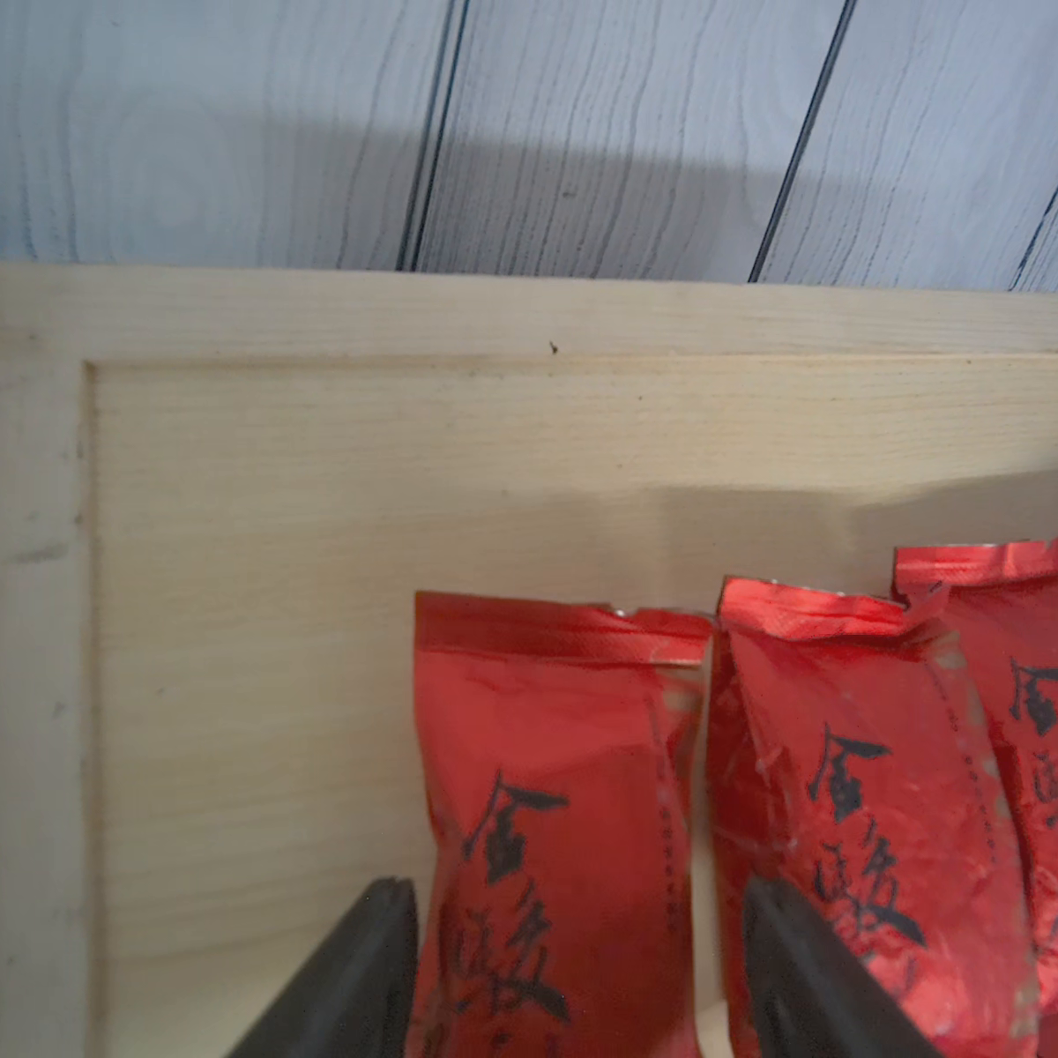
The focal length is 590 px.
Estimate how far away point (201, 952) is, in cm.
9.6
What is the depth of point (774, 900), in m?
0.085
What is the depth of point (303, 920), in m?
0.100
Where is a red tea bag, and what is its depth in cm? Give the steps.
Position in the image: (857, 802)
Edges: (714, 832), (1006, 807)
Size in pixels = sqrt((1006 - 714)**2 + (832 - 807)**2) = 293 px
True size ~ 5.3 cm
Depth = focal length * true size / size in pixels = 590 * 5.3 / 293 = 10.7 cm
